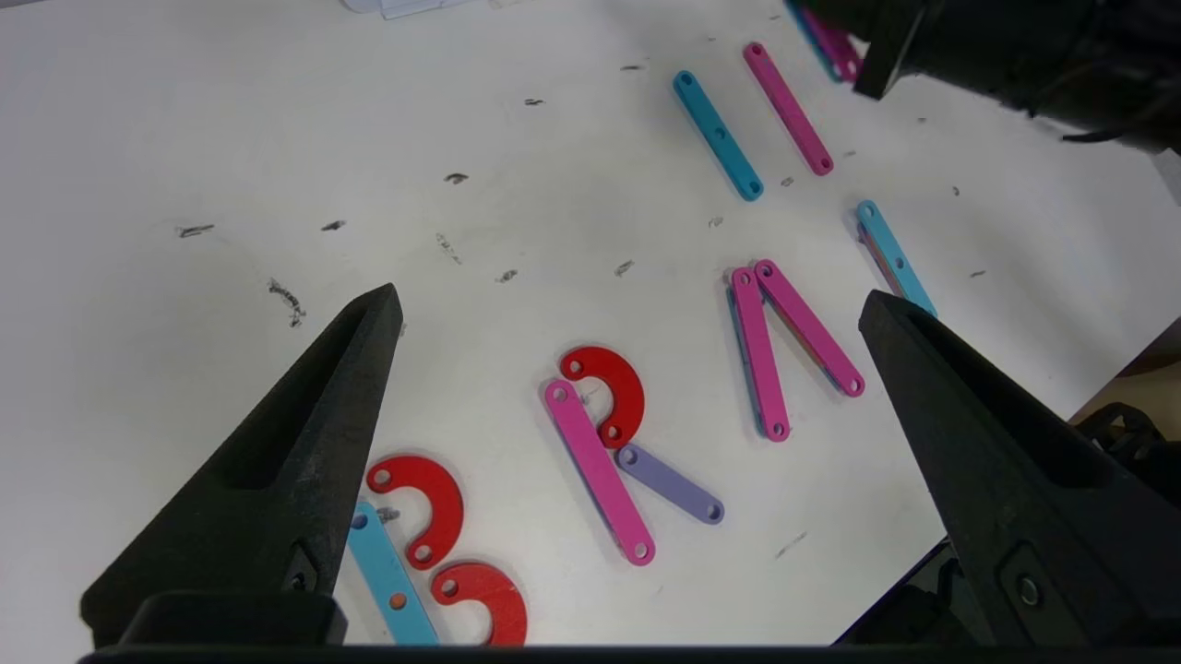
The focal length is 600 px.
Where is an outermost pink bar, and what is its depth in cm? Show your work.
Position in the image: (744, 284)
Edges: (741, 269), (778, 441)
Size in the image = √((778 - 741)² + (441 - 269)²) = 176 px
Physical size ≈ 13.1 cm
Distance from the camera = focal length × physical size / size in the image = 600 × 13.1 / 176 = 44.7 cm
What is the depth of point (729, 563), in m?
0.41
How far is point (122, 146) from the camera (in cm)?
35.1
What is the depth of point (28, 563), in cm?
29.6
